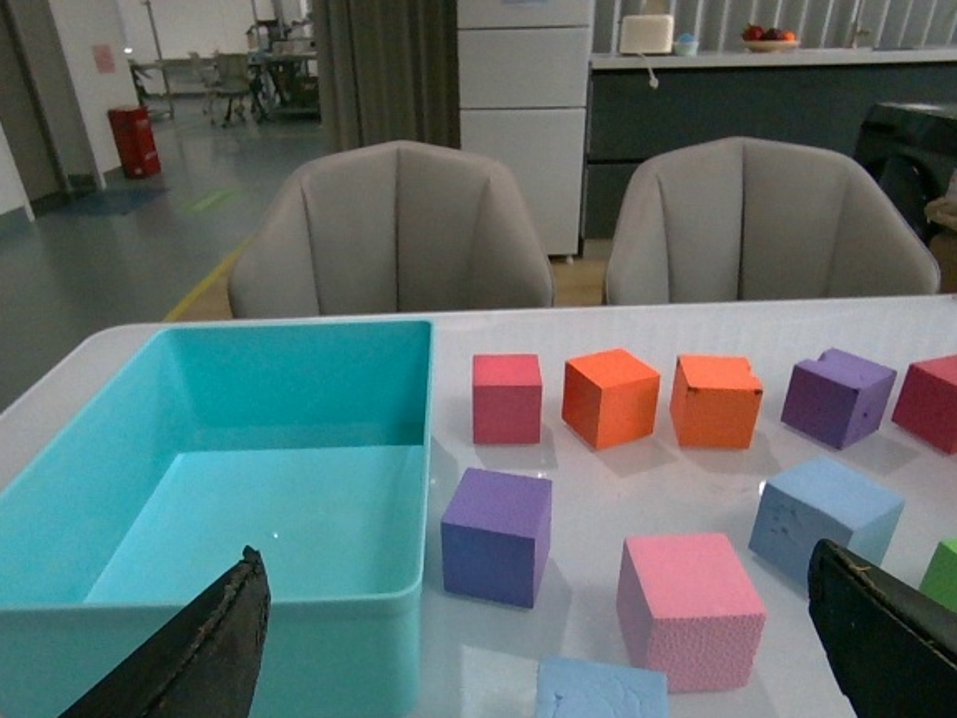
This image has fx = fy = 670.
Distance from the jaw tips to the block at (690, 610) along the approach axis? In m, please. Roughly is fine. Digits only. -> 0.16
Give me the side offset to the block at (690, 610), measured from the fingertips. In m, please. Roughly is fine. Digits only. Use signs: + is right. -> +0.11
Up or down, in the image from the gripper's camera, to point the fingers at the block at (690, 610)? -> down
